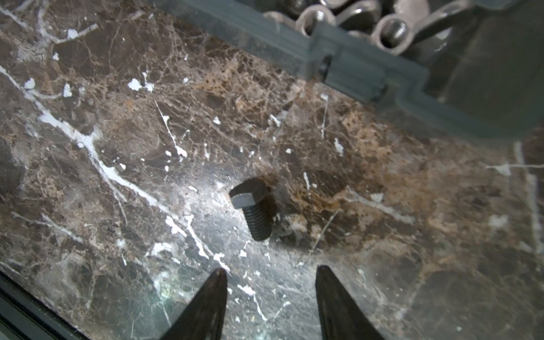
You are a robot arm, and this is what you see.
### Not the pixel distance, the real one: how far is the surface at <346, 236> from the box wall at <353, 67> in centimeters? Answer in a sentence.
The segment joining the surface at <346, 236> and the box wall at <353, 67> has a length of 9.1cm.

### Looking at this photo, what's the depth of the surface at <397, 162> in centimeters? Answer in a sentence.
Seen from the camera, the surface at <397, 162> lies at a depth of 10.9cm.

### So how far away from us is the box wall at <353, 67> in this picture in centimeters? Answer in a sentence.
Looking through the camera, the box wall at <353, 67> is about 6.6cm away.

### How far is the surface at <106, 268> from where the picture was taken in centimeters? Answer in a sentence.
Seen from the camera, the surface at <106, 268> lies at a depth of 16.2cm.

### What is the distance between the surface at <225, 100> and the surface at <397, 162>, measured point to point in centimeters? Answer in a sentence.
The estimated distance from the surface at <397, 162> to the surface at <225, 100> is 11.0cm.

### is the surface at <187, 107> further away than 20cm from cam
No.

### Depth reading at the surface at <346, 236> in centimeters? Answer in a sentence.
The z-distance from the camera to the surface at <346, 236> is 11.9cm.

